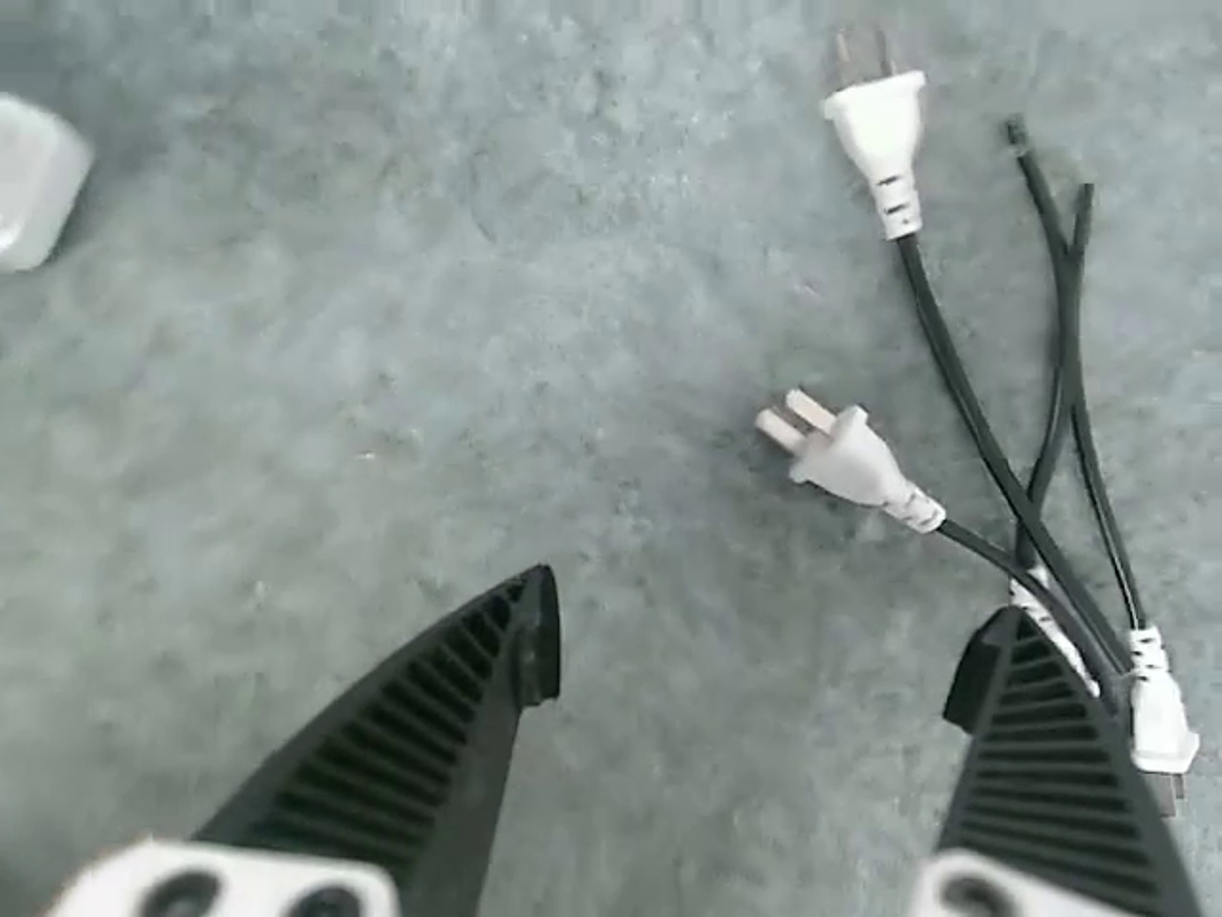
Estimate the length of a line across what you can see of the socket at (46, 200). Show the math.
Real span ≈ 3.2 cm
Endpoints: (46, 109), (46, 258)
Apparent span = 258 - 109 = 149 px
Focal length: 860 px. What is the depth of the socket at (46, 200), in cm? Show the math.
Depth = focal length × real span / apparent span = 860 × 3.2 / 149 = 18.5 cm
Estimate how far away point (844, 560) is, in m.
0.239
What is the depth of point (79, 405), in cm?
20.0
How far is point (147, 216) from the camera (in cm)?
20.2
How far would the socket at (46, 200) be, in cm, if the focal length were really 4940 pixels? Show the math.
Depth = focal length × real span / apparent span = 4940 × 3.2 / 149 = 106.1 cm
